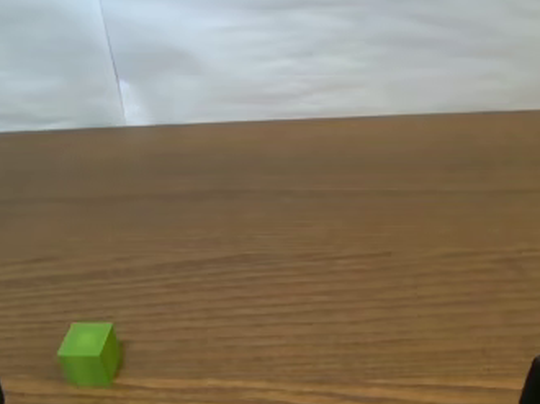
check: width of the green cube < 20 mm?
No
